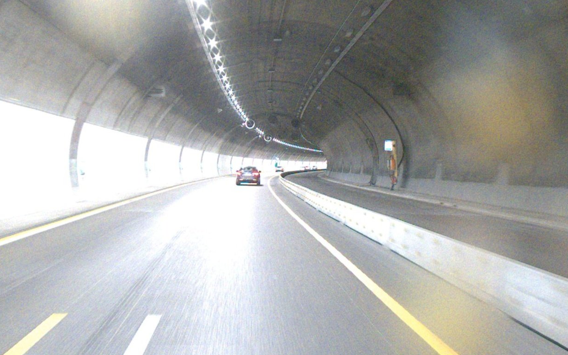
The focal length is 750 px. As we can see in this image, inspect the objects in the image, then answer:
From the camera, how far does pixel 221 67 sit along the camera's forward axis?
1835 inches

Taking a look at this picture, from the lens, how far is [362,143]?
66.7 meters

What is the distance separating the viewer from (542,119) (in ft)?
83.9

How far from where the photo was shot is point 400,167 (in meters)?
49.8

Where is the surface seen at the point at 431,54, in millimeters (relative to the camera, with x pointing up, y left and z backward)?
(4923, -6229, -31579)

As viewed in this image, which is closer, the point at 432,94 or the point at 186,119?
the point at 432,94

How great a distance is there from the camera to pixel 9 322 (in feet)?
23.3

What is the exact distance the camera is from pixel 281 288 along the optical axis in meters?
9.31

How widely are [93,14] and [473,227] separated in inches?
474

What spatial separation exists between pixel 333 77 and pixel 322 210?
89.1 ft

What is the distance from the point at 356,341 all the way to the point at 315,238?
926cm

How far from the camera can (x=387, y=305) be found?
330 inches

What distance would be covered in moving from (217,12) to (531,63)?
13.2m

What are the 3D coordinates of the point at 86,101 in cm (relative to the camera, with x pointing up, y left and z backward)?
(275, 754, -2825)

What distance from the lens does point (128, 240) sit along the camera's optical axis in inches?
590

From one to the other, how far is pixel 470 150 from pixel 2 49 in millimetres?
22733

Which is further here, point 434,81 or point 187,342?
point 434,81

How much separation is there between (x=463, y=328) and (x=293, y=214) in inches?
641

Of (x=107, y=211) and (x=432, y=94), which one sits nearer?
(x=107, y=211)

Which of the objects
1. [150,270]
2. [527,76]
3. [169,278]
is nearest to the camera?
[169,278]

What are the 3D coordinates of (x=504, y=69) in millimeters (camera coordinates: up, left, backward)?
(3620, -7705, -26351)

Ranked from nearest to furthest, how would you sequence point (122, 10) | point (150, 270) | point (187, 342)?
point (187, 342) → point (150, 270) → point (122, 10)

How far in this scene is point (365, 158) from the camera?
66924mm
